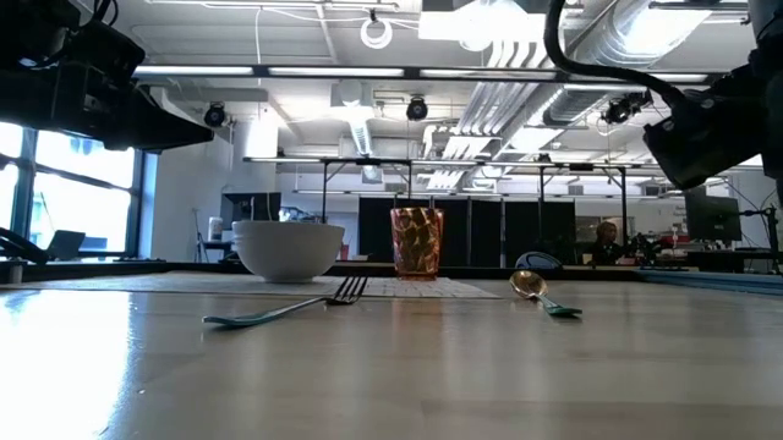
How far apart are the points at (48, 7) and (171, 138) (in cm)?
16.6
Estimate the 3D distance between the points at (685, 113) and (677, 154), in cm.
2.5
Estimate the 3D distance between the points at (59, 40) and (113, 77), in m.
0.06
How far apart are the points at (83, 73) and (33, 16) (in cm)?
13.5
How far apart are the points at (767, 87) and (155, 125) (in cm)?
45.1
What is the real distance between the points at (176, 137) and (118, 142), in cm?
5.0
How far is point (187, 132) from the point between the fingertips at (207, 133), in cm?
1.9
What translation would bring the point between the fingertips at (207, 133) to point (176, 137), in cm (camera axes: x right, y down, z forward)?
-2.3, 0.7, -1.7
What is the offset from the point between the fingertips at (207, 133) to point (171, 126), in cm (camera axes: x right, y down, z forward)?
-2.6, -0.3, -2.0
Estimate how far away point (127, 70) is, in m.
0.42
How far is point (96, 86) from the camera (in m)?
0.37
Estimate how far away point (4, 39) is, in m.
0.36
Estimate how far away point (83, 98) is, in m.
0.32
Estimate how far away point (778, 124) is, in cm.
14.4
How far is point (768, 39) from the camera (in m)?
0.20
